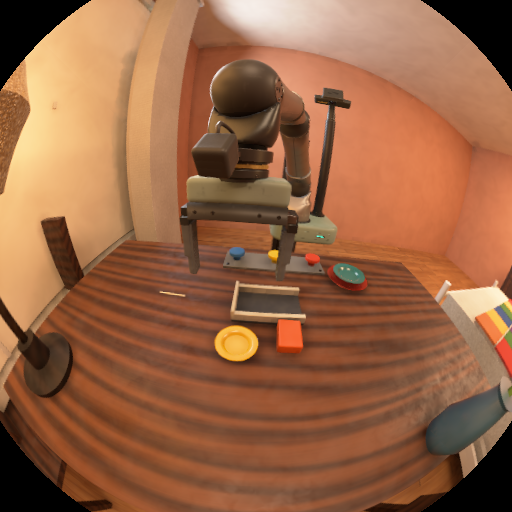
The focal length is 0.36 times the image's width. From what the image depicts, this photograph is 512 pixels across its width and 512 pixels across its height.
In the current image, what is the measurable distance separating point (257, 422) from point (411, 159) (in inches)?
149.90

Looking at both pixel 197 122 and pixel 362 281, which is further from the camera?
pixel 197 122

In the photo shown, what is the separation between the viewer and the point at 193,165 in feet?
7.747

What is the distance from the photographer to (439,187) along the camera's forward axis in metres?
2.191

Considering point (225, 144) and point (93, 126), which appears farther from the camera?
point (93, 126)

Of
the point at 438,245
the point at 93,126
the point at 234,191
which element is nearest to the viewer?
the point at 234,191

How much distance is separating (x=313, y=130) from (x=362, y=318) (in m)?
2.585

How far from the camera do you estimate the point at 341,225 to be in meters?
2.768

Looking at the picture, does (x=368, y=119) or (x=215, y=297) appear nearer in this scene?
(x=215, y=297)

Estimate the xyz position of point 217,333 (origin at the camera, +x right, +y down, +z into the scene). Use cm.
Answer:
(-8.3, 16.7, 36.7)

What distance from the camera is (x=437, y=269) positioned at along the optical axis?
2254 millimetres

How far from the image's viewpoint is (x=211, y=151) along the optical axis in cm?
9.2

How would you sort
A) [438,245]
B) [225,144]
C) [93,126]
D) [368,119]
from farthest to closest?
[438,245], [368,119], [93,126], [225,144]

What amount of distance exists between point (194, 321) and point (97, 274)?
43.0 cm

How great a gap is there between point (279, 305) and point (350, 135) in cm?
281.1

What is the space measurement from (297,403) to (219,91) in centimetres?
43.9

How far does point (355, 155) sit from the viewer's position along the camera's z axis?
2187mm

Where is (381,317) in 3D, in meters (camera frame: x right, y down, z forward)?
(0.360, 0.177, 0.421)

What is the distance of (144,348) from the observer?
29.9 centimetres

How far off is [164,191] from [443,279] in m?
4.091

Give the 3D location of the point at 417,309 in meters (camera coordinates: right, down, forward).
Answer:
(0.555, 0.184, 0.439)

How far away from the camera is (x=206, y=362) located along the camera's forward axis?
30.2cm

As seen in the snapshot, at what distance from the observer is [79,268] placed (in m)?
0.571
